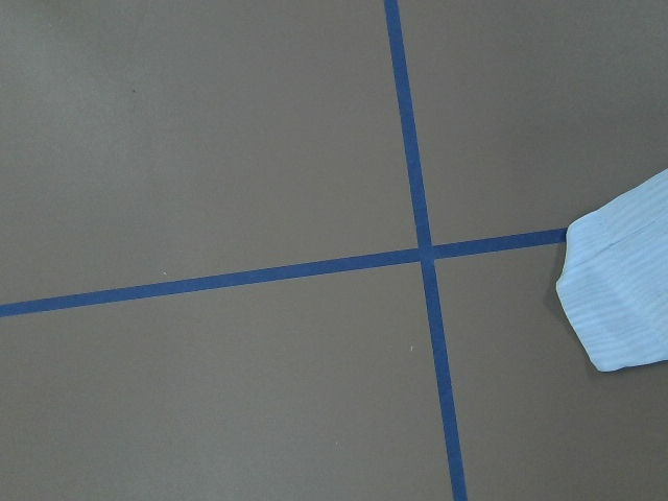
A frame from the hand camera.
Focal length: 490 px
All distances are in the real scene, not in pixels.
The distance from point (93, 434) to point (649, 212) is 44.3 cm.
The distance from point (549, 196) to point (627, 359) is 12.1 cm.
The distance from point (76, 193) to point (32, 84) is 9.9 cm.
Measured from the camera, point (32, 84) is 39.2 cm away.
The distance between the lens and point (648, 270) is 32.8 cm.
